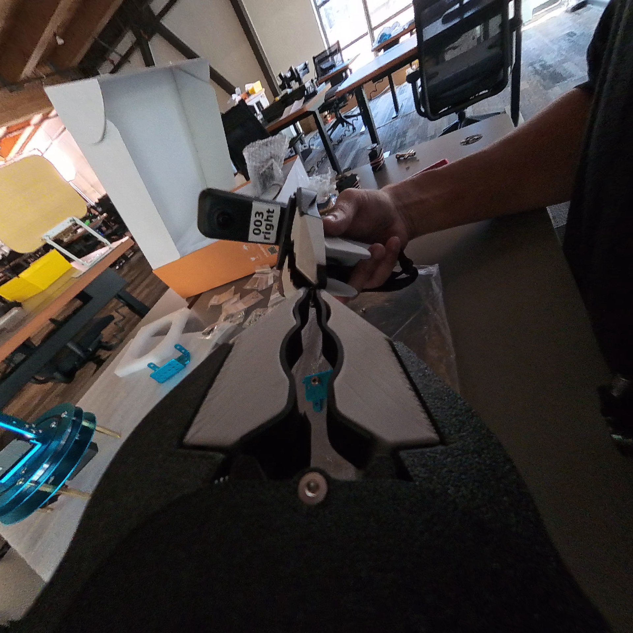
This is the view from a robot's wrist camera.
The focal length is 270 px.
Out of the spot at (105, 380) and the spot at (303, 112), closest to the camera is the spot at (105, 380).
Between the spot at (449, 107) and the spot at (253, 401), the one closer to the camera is the spot at (253, 401).
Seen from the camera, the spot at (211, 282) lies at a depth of 547 millimeters.
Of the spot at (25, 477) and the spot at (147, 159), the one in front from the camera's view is the spot at (25, 477).
